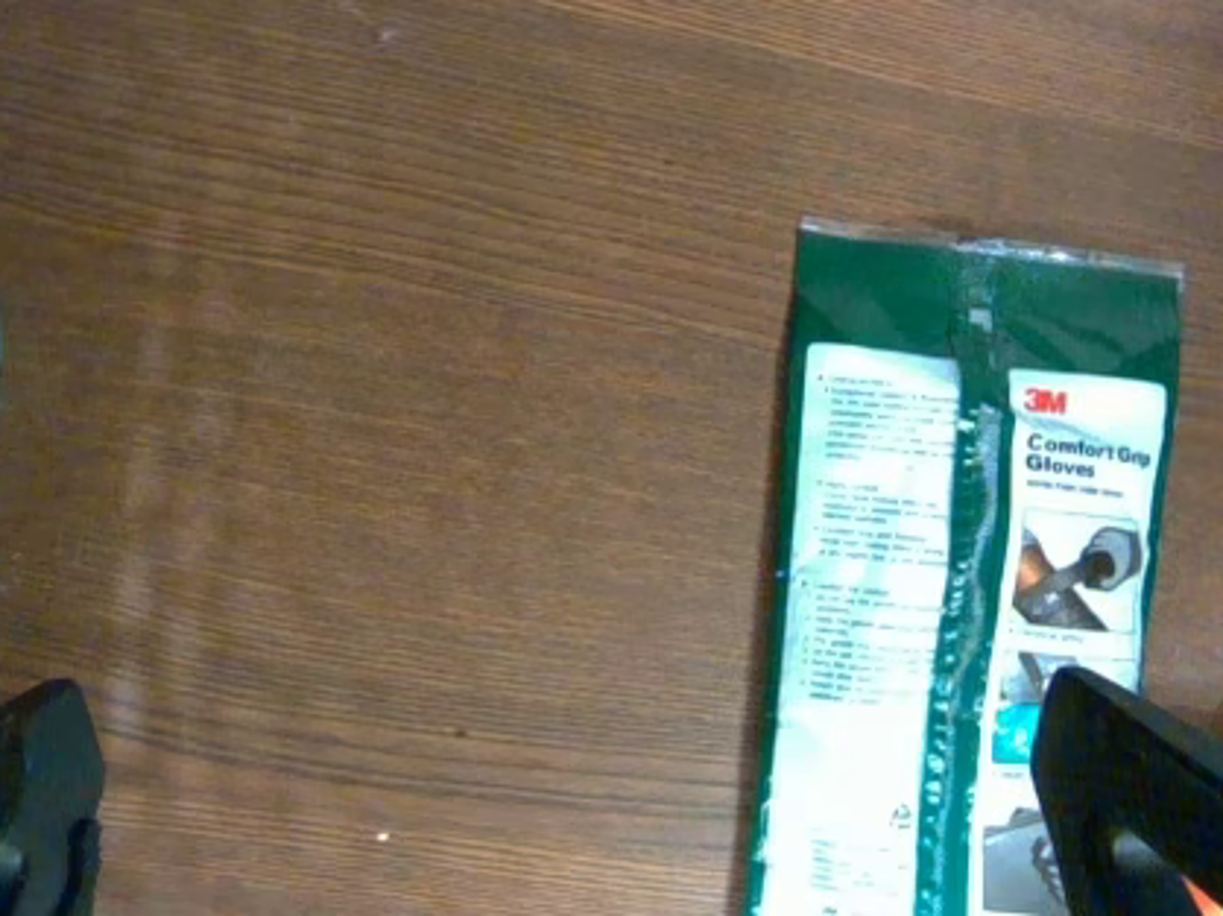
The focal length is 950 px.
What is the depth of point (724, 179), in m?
0.333
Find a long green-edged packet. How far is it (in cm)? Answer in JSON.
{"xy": [984, 349], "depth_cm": 32.6}
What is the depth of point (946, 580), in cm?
31.5
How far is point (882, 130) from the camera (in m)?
0.339
